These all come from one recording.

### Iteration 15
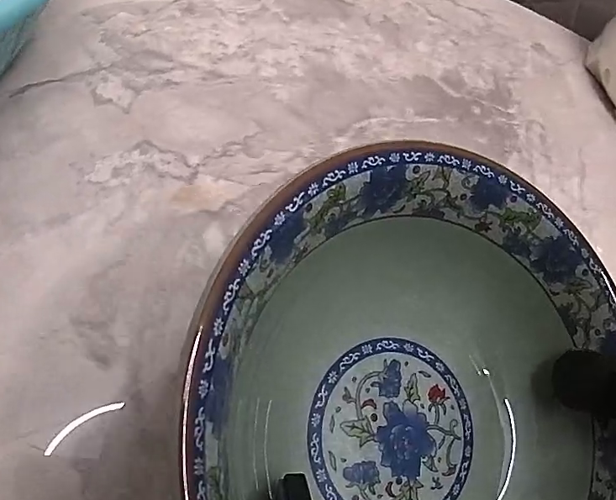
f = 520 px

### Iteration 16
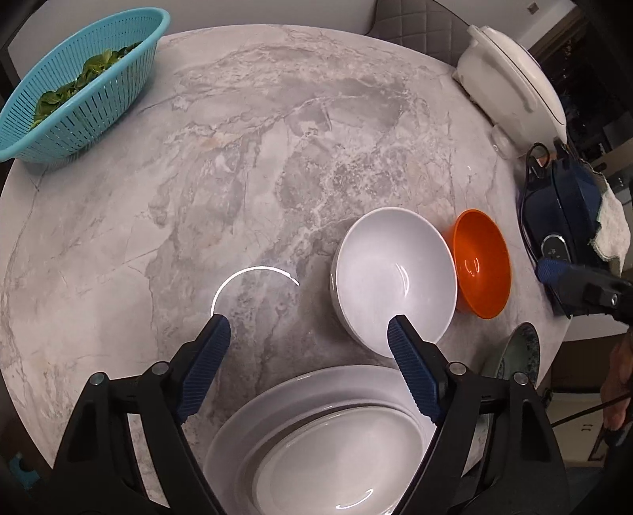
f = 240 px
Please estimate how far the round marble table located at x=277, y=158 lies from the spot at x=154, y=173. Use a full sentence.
Taking depth into account, the round marble table located at x=277, y=158 and the spot at x=154, y=173 are 11.7 centimetres apart.
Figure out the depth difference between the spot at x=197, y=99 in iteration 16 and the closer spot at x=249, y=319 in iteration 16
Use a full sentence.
With the spot at x=249, y=319 in iteration 16 set to zero depth, the spot at x=197, y=99 in iteration 16 sits at 3.1 centimetres.
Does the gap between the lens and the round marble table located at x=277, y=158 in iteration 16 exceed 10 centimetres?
yep
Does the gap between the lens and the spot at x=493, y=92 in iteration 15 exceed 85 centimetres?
nope
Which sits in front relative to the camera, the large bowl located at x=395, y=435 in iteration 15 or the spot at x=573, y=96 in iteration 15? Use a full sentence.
Out of the large bowl located at x=395, y=435 in iteration 15 and the spot at x=573, y=96 in iteration 15, closest to the camera is the large bowl located at x=395, y=435 in iteration 15.
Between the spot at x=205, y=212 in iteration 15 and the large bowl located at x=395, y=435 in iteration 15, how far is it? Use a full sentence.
The actual distance between the large bowl located at x=395, y=435 in iteration 15 and the spot at x=205, y=212 in iteration 15 is close to 14.5 centimetres.
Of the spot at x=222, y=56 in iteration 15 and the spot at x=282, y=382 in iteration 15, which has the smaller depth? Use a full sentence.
In the comparison between the spot at x=222, y=56 in iteration 15 and the spot at x=282, y=382 in iteration 15, the closer to the camera is the spot at x=282, y=382 in iteration 15.
